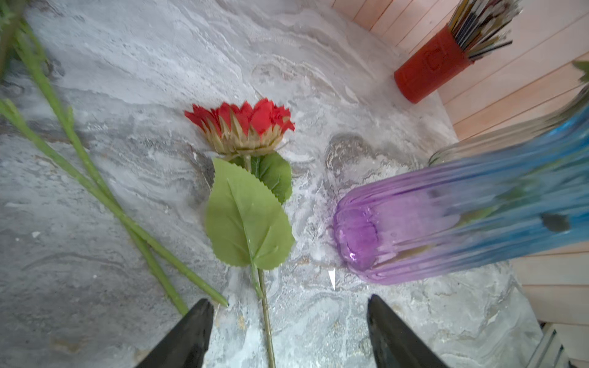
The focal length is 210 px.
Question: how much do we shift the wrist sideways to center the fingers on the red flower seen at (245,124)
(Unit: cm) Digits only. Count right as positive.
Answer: -3.1

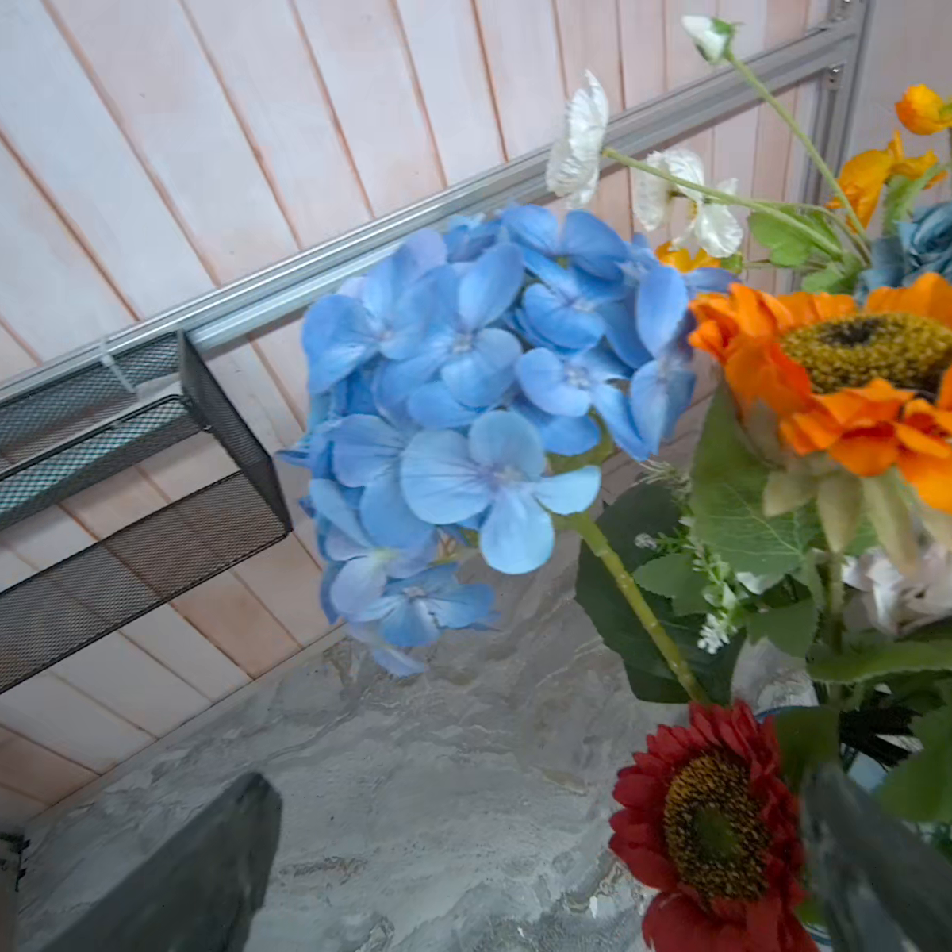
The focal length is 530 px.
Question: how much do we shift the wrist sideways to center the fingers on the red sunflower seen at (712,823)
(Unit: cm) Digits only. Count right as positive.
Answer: +7.4

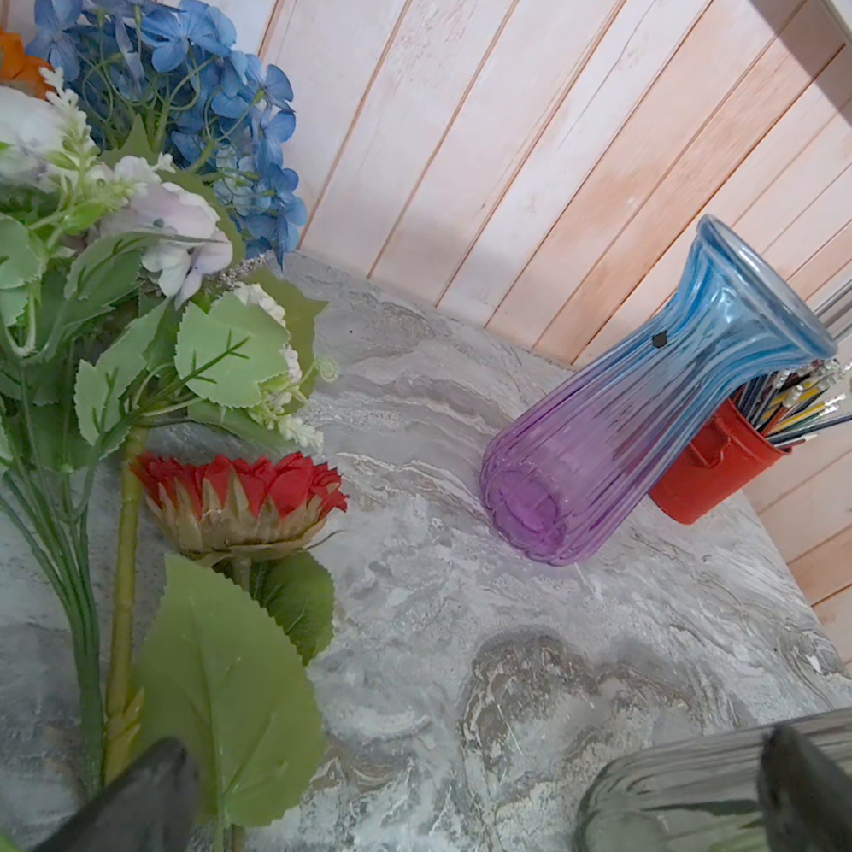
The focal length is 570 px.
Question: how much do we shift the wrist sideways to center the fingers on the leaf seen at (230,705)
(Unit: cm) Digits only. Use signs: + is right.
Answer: -8.8

